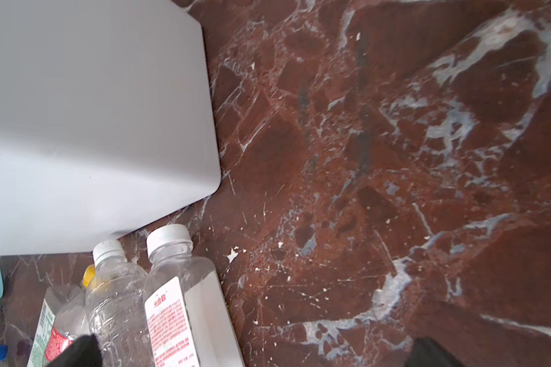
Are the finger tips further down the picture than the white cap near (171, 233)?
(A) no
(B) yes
B
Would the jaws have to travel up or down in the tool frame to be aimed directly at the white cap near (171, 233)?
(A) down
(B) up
A
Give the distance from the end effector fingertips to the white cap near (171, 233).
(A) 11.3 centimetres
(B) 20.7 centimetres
B
